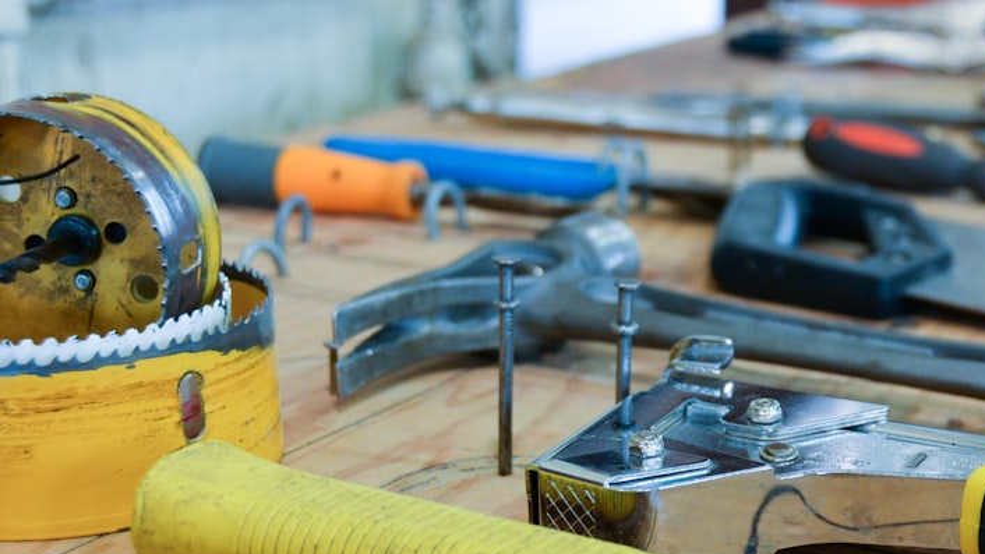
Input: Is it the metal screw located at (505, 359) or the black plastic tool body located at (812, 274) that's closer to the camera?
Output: the metal screw
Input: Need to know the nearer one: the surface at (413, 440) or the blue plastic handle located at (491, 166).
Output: The surface at (413, 440) is closer to the camera.
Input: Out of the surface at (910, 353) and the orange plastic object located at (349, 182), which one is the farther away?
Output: My answer is the orange plastic object located at (349, 182).
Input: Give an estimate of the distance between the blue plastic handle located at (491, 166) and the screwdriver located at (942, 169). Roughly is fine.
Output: Best guess: 207 mm.
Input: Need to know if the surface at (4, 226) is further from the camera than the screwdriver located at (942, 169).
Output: Nope
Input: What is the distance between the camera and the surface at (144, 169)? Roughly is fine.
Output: Depth: 633 mm.
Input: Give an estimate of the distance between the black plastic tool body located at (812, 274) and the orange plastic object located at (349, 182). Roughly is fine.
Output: I'd say 226 mm.
